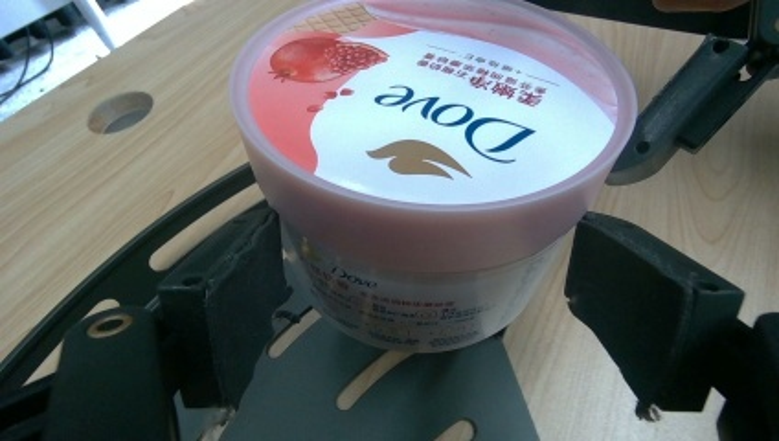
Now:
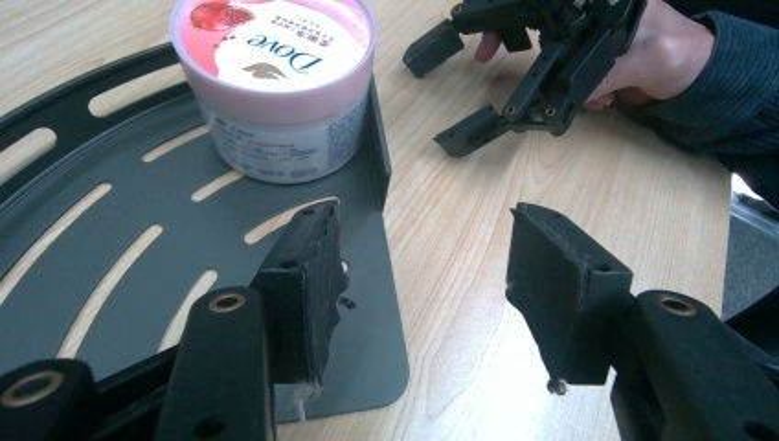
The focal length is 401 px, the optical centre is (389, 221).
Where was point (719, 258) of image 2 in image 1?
out of view
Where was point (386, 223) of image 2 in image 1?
[511, 355]
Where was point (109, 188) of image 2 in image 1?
hidden
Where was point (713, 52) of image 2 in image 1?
out of view
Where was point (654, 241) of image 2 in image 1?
out of view
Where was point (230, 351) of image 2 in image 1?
on the gripper
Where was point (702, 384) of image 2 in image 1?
on the gripper
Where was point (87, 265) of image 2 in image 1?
out of view
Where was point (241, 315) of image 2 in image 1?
on the gripper
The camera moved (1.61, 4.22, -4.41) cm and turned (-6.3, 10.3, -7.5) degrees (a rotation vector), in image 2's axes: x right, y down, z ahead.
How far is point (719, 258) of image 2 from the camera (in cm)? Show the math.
Same point in image 1: out of view, so can't triangulate
Depth ≈ 25.0 cm
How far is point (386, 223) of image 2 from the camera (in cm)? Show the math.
Same point in image 1: (511, 355)
Lens distortion: small
Without the rotation = (511, 355) rotated by (6.3, -10.3, 7.5) degrees = (419, 313)
Disparity in y = 313 - 223 = 90 px
Pixels from centre = 313 - 221 = 92 px
Depth = (focal length · move down - pixels from centre · move ahead) / disparity = (401 · 4.22 - 92 · (-4.41)) / 90 = (1692.22 - (-405.72)) / 90 = 2097.94 / 90 = 23.3 cm
